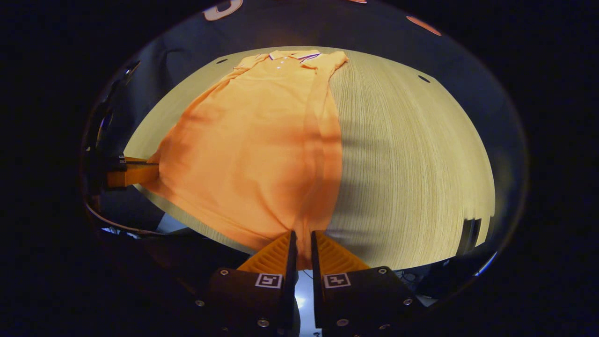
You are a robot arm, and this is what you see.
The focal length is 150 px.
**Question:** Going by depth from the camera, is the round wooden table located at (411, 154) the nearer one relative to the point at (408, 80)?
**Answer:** Yes

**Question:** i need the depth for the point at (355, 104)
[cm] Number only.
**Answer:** 20.8

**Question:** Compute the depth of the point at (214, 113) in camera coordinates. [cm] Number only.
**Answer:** 20.1

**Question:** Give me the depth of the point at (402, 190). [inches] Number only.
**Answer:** 5.7

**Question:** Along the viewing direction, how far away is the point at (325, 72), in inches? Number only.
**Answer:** 9.7

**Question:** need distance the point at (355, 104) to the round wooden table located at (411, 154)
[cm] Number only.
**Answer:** 12.4

